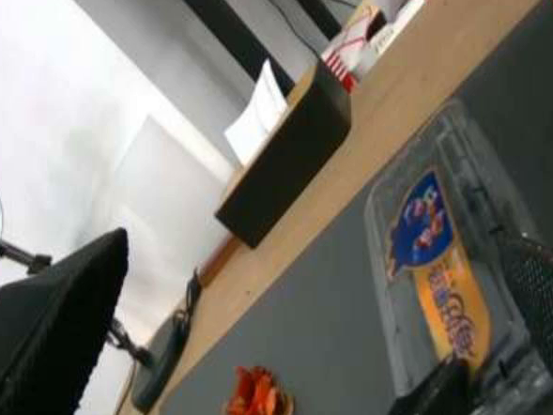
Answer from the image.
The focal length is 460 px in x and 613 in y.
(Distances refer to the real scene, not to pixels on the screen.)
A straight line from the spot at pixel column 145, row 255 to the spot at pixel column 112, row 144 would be 7.7 inches long.
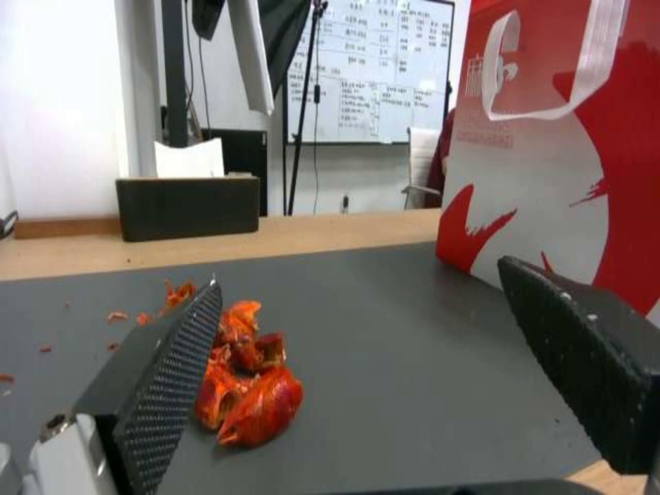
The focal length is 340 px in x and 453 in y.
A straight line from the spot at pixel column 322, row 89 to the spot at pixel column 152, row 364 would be 99.9 inches long.
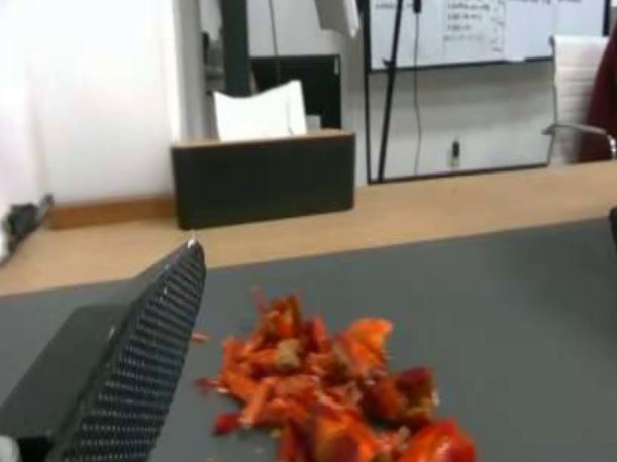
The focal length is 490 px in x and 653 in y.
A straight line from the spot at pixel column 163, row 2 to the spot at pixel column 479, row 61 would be 88.4 inches long.
